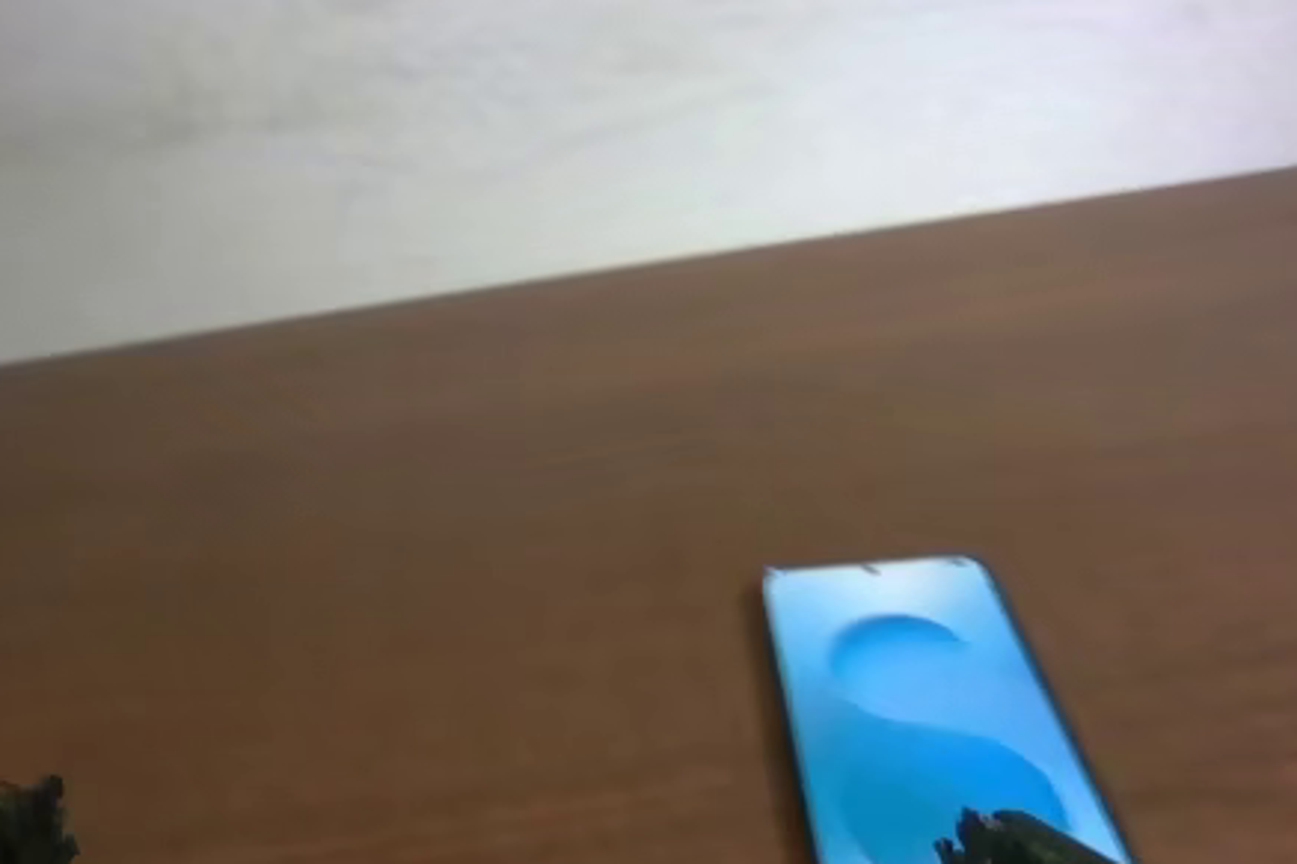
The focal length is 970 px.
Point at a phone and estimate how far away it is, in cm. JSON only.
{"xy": [930, 737], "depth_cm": 27.5}
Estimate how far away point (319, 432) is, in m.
0.48
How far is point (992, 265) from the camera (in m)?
0.52
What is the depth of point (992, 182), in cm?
57.7
